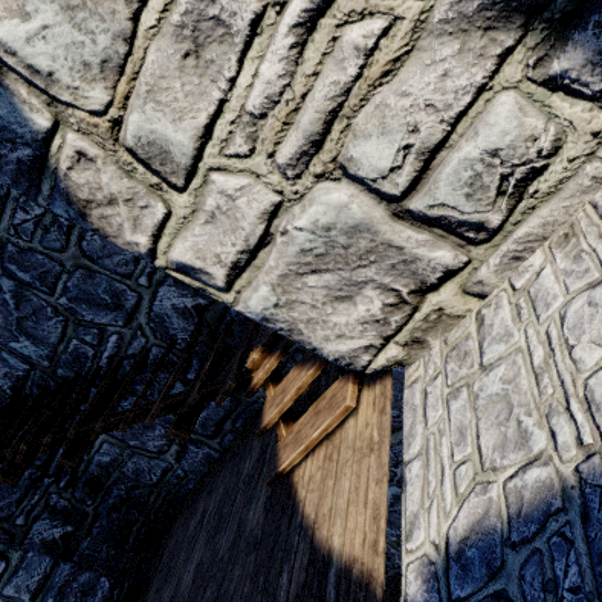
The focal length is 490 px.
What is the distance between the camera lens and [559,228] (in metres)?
2.12

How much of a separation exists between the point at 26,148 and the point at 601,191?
8.67ft

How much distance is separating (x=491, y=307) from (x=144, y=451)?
5767 millimetres

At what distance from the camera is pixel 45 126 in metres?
2.27

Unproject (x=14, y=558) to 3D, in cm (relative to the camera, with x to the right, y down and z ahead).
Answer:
(-344, 306, 639)

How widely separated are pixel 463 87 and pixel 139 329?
4.44 metres

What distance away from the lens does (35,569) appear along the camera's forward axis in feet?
21.1

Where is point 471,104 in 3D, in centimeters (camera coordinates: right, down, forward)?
(68, -79, 185)

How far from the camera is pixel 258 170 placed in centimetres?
220

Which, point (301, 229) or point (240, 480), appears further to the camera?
point (240, 480)

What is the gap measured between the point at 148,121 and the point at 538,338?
1.90 m

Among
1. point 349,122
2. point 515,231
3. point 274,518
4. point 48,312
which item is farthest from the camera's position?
point 48,312

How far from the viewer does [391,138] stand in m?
1.99

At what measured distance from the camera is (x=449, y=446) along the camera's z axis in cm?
214

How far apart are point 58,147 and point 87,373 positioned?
168 inches

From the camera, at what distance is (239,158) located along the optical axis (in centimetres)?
219

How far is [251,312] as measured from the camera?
9.13ft

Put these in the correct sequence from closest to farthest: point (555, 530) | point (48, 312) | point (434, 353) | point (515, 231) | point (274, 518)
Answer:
point (555, 530) < point (515, 231) < point (434, 353) < point (274, 518) < point (48, 312)

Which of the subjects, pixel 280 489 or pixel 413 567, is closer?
pixel 413 567

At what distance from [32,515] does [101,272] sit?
4.00 metres

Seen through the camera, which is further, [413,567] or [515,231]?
[515,231]

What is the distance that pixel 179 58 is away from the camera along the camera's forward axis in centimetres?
195

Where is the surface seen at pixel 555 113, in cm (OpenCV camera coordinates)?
(100, -74, 181)
